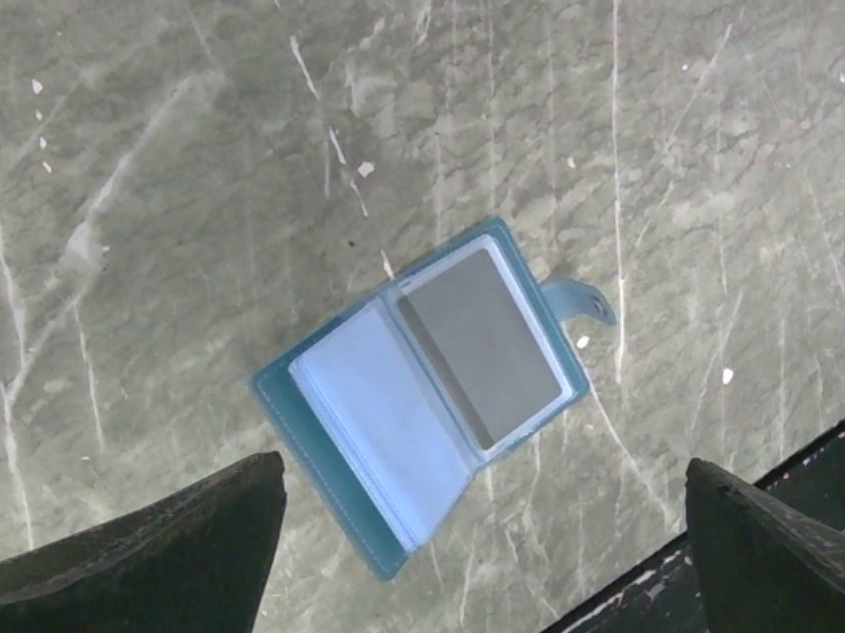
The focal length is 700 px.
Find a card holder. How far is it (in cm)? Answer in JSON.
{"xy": [434, 376], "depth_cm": 32.7}
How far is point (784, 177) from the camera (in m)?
0.437
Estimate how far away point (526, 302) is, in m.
0.349
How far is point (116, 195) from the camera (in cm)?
27.5
